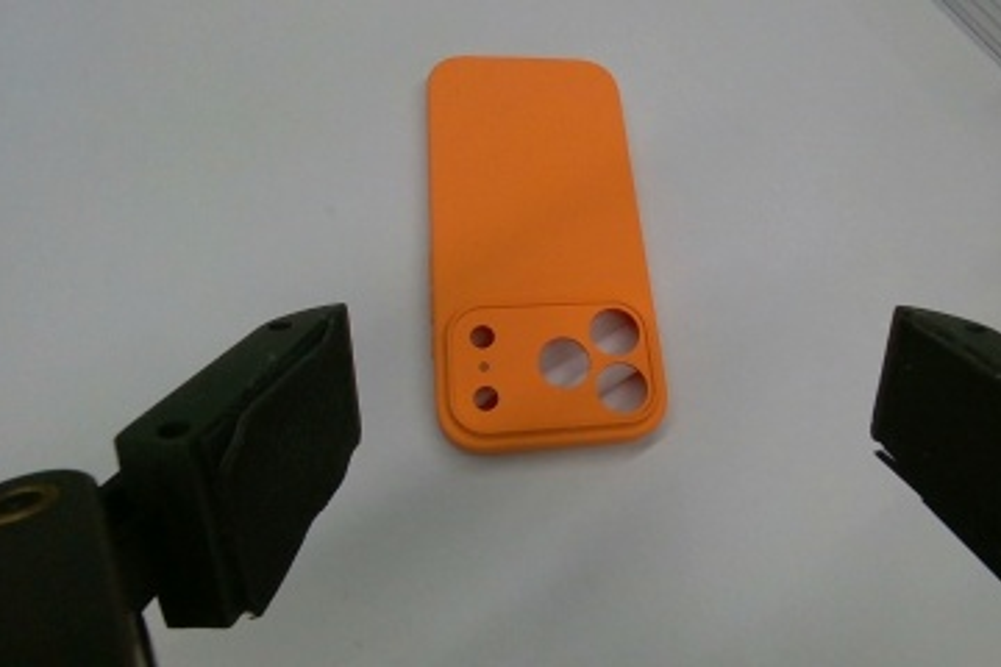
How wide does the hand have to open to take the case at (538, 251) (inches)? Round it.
about 3 in
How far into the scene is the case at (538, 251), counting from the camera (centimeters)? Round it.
about 21 cm
